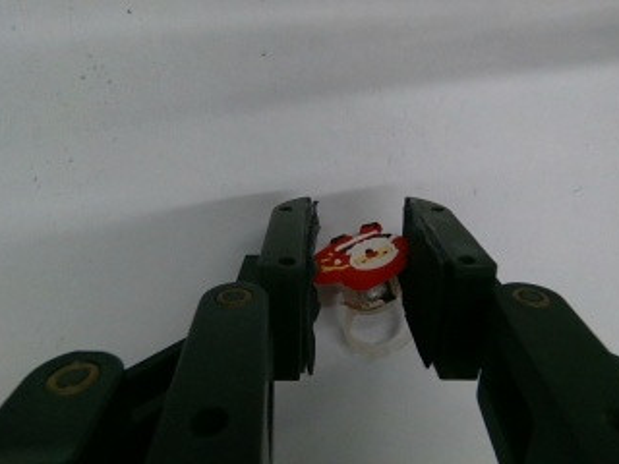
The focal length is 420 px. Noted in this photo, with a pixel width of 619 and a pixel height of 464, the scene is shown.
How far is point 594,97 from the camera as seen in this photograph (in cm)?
12.6

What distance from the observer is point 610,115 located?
0.127 m

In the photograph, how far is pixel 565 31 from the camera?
0.410ft

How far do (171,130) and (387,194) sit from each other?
0.188 ft

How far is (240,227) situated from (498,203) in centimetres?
7.3

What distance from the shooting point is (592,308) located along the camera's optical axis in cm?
12.4

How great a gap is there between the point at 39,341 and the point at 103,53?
0.068m

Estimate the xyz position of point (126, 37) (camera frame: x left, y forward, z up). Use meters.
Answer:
(0.043, 0.102, 0.046)

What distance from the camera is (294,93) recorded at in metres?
0.109

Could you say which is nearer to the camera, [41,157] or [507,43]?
[41,157]

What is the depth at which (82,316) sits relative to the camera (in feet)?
0.322

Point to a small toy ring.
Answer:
(362, 261)

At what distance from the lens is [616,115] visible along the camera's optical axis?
0.128m

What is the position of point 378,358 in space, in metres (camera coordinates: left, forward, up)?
(-0.018, 0.111, -0.034)

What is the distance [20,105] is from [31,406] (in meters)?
0.076

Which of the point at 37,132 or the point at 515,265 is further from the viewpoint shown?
the point at 515,265

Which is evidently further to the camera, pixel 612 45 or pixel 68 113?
pixel 612 45

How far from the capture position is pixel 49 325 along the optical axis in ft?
0.318
